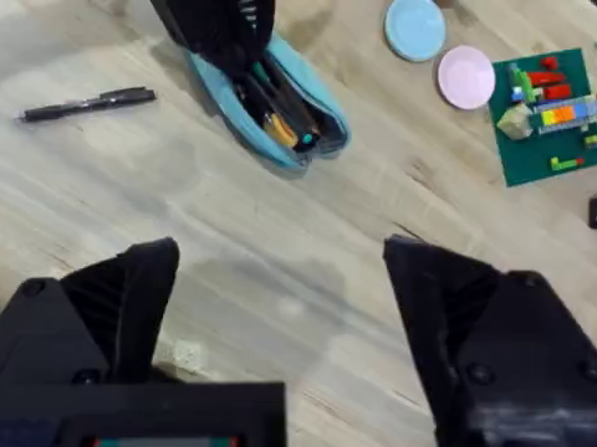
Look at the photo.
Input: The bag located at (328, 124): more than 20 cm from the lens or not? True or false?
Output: True
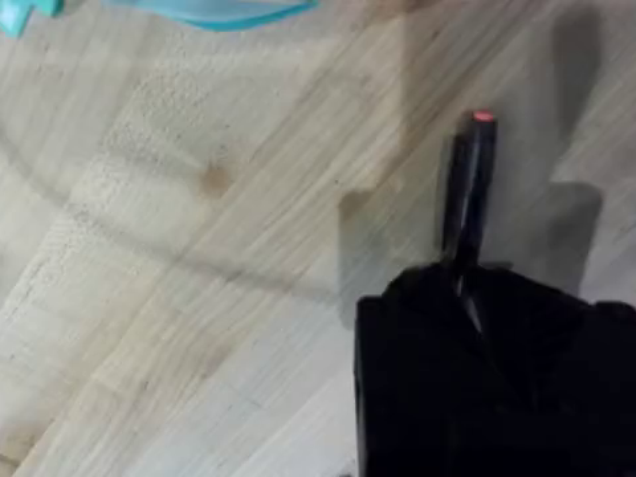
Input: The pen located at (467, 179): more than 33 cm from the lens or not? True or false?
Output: False
